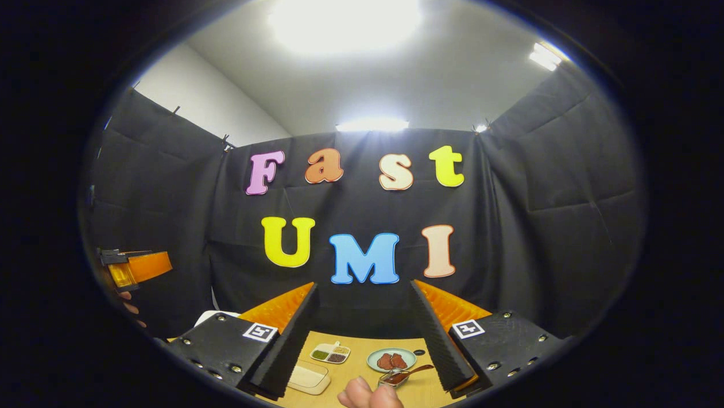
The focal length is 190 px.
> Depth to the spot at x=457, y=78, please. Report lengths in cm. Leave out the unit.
163.7
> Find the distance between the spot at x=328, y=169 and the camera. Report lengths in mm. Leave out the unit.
1037
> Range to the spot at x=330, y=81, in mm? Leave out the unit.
1925
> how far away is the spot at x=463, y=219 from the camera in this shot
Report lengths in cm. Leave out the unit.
89.1
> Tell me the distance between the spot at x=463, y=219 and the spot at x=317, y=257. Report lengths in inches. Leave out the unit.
31.8
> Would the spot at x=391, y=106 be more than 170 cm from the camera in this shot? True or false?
True
